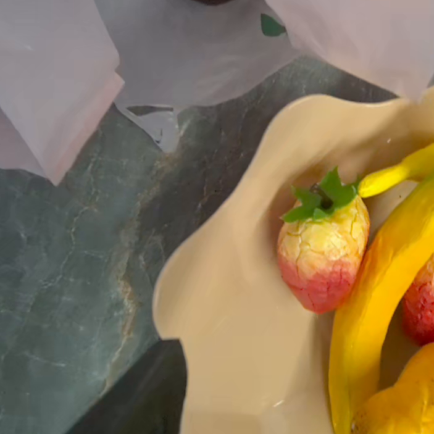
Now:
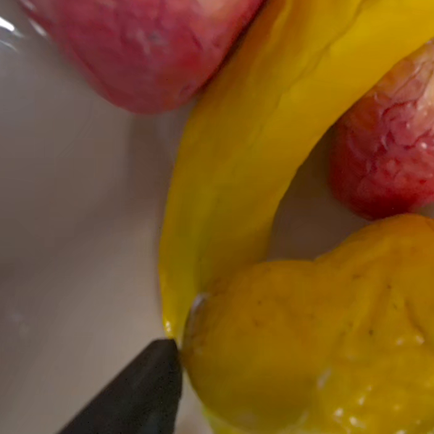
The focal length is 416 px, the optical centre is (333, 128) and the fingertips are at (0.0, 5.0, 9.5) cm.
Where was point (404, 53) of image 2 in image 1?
[416, 268]
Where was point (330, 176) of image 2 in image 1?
[403, 325]
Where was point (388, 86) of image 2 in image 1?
[418, 277]
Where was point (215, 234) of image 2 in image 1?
[353, 373]
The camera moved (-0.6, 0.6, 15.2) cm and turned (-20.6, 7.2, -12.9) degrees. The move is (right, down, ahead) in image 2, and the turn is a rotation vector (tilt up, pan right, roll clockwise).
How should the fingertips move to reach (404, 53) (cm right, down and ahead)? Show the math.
Same point in image 1: (416, 268)
Lens distortion: small, but non-square pixels can throw off triangulation
Depth by eye ≈ 8.0 cm
Right of the camera = (x − centre x) × depth / focal length = (404 − 333) × 8.0 / 416 = 1.4 cm
Down from the camera = (y − centre y) × depth / focal length = (53 − 128) × 8.0 / 416 = -1.4 cm
From the fingertips = (right, down, depth) − fingertips = (1.4, -1.4, 8.0) − (0.0, 5.0, 9.5) = (1.4, -6.4, -1.5) cm
If I closed now, would that point be between the fingertips? no
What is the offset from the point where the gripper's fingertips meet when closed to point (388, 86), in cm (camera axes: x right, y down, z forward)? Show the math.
Same point in image 1: (418, 277)
Lens distortion: small, but non-square pixels can throw off triangulation
Depth by eye ≈ 10.4 cm
Right of the camera = (x − centre x) × depth / focal length = (388 − 333) × 10.4 / 416 = 1.4 cm
Down from the camera = (y − centre y) × depth / focal length = (86 − 128) × 10.4 / 416 = -1.1 cm
From the fingertips = (right, down, depth) − fingertips = (1.4, -1.1, 10.4) − (0.0, 5.0, 9.5) = (1.4, -6.1, 0.9) cm
If I closed now, would that point be between the fingertips? no
